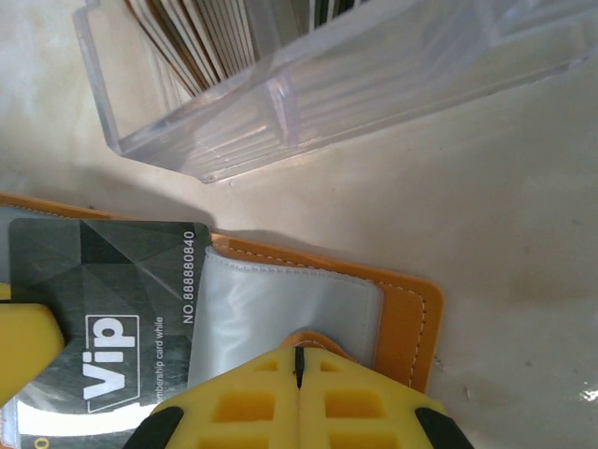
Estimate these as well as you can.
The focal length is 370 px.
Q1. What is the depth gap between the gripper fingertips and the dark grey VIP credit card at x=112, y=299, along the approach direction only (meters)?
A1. 0.017

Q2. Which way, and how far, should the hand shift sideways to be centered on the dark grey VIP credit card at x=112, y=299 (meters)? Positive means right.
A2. -0.054

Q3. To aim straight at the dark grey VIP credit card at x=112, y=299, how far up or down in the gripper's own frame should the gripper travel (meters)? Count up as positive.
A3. 0.008

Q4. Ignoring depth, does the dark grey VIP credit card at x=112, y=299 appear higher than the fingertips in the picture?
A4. yes

